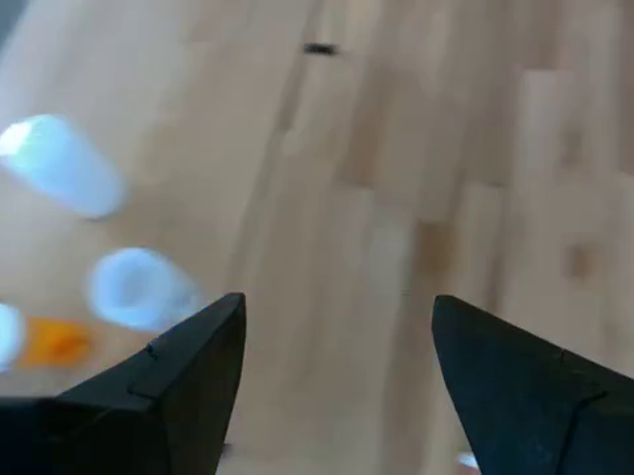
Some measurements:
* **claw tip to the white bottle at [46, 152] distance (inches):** 6.6
